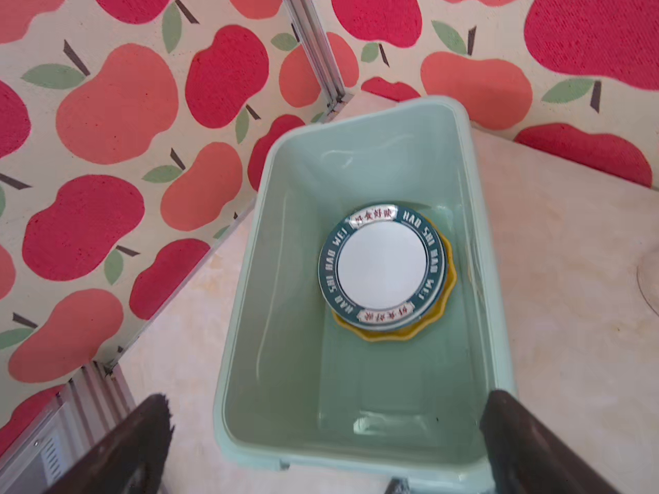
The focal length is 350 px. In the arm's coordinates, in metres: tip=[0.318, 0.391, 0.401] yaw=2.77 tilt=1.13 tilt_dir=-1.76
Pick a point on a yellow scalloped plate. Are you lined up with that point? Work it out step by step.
Yellow scalloped plate: at (404, 333)
Spot straight below the gripper: (423, 456)
Error right in the picture ≈ -0.023 m
Error up in the picture ≈ 0.135 m
Picture right, in the arm's axes = (cos(yaw), sin(yaw)) = (cos(2.77), sin(2.77)) = (-0.932, 0.363)
Picture up, in the arm's axes = (-sin(yaw), cos(yaw)) = (-0.363, -0.932)
Move = error right × picture right + error up × picture up = -0.023 × (-0.932, 0.363) + 0.135 × (-0.363, -0.932) = (-0.028, -0.134) m
New position = tip + move = (0.318, 0.391) + (-0.028, -0.134) = (0.290, 0.257) m
Length of the move = √((-0.028)² + (-0.134)²) = 0.137 m
Lined up (within 0.02 m)? 0.137 ≥ 0.02, so no
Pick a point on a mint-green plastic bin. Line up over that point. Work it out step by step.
Mint-green plastic bin: at (328, 400)
Spot straight below the gripper: (423, 456)
Error right in the picture ≈ -0.139 m
Error up in the picture ≈ 0.073 m
Picture right, in the arm's axes = (cos(yaw), sin(yaw)) = (cos(2.77), sin(2.77)) = (-0.932, 0.363)
Picture up, in the arm's axes = (-sin(yaw), cos(yaw)) = (-0.363, -0.932)
Move = error right × picture right + error up × picture up = -0.139 × (-0.932, 0.363) + 0.073 × (-0.363, -0.932) = (0.103, -0.118) m
New position = tip + move = (0.318, 0.391) + (0.103, -0.118) = (0.421, 0.273) m
Length of the move = √(0.103² + (-0.118)²) = 0.157 m
Lined up already (within 0.02 m)? 0.157 ≥ 0.02, so no
